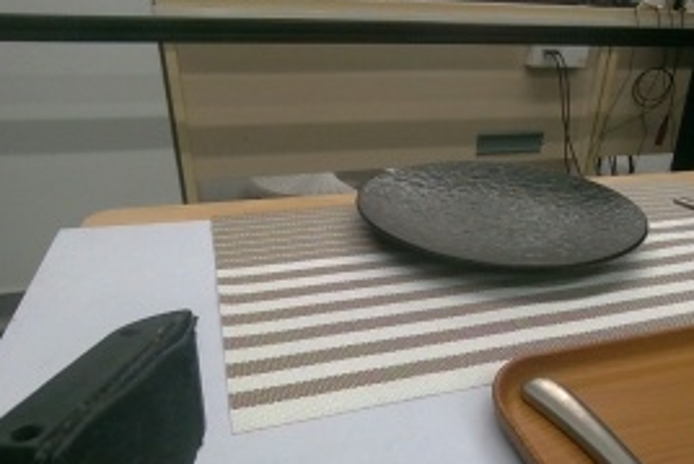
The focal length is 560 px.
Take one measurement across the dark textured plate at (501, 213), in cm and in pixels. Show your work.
Real size ≈ 20.0 cm
Edges: (358, 200), (646, 229)
Size in pixels = √((646 - 358)² + (229 - 200)²) = 289 px
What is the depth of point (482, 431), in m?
0.234
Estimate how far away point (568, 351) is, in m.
0.265
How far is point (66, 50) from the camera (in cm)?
116.9
